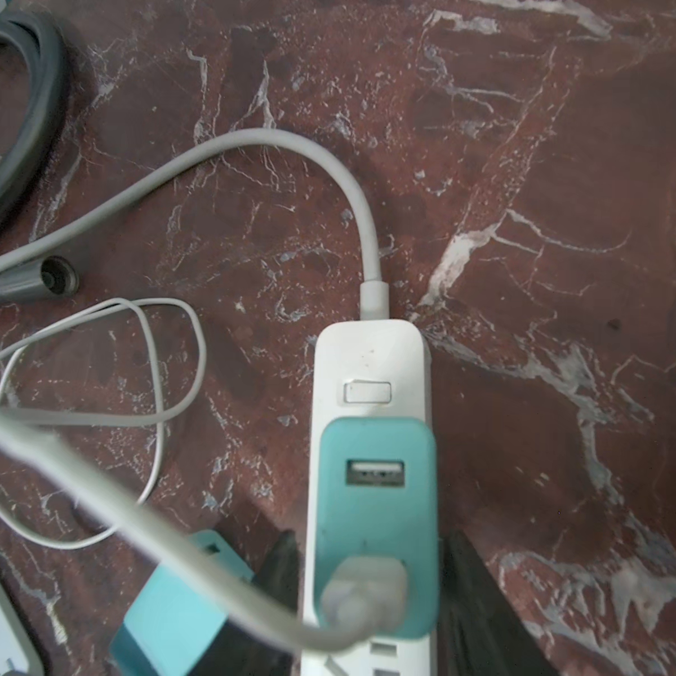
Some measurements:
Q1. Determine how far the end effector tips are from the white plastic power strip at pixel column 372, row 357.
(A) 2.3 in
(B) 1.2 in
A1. A

